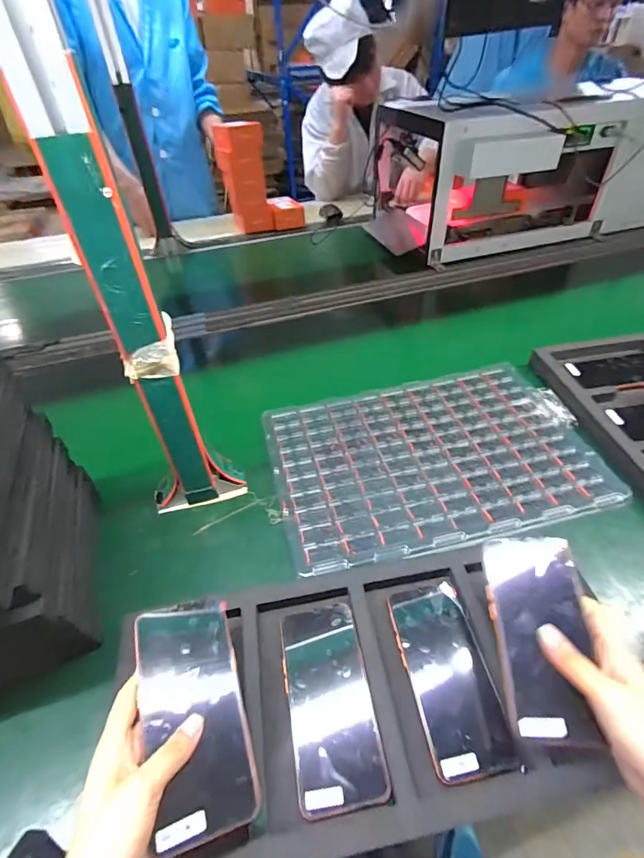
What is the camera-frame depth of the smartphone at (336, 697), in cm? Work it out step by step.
Opposite edges: (304, 610), (348, 812)
Real span across the view ≈ 19.4 cm
Apparent span = √((348 - 304)² + (812 - 610)²) = 207 px
Focal length ≈ 420 px
Distance = focal length · real span / apparent span = 420 · 19.4 / 207 = 39.4 cm
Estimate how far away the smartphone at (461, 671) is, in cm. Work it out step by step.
Opposite edges: (422, 585), (481, 778)
Real span across the view ≈ 19.5 cm
Apparent span = √((481 - 422)² + (778 - 585)²) = 202 px
Distance = focal length · real span / apparent span = 420 · 19.5 / 202 = 40.5 cm
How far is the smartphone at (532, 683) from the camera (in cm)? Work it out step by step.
Opposite edges: (530, 538), (566, 748)
Real span across the view ≈ 18.5 cm
Apparent span = √((566 - 530)² + (748 - 538)²) = 213 px
Distance = focal length · real span / apparent span = 420 · 18.5 / 213 = 36.5 cm
